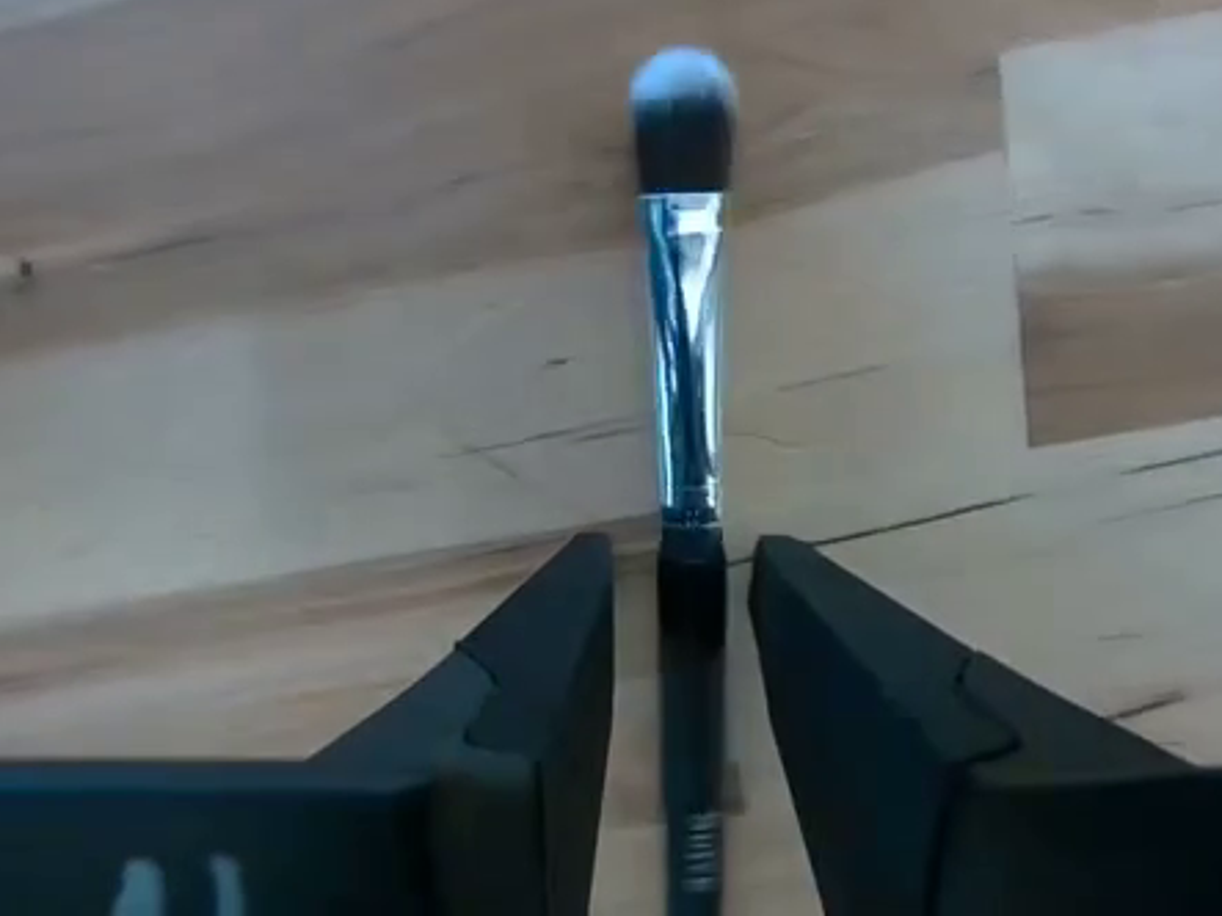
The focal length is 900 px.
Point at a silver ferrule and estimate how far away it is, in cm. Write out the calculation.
Pixel: (682, 216)
Edges: (681, 194), (681, 525)
Apparent size = 525 - 194 = 331 px
Actual size ≈ 3.5 cm
Distance from the camera = focal length * actual size / apparent size = 900 * 3.5 / 331 = 9.5 cm
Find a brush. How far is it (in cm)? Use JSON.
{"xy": [682, 86], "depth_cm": 8.7}
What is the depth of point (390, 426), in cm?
10.0
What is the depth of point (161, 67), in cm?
9.0
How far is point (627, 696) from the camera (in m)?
0.107
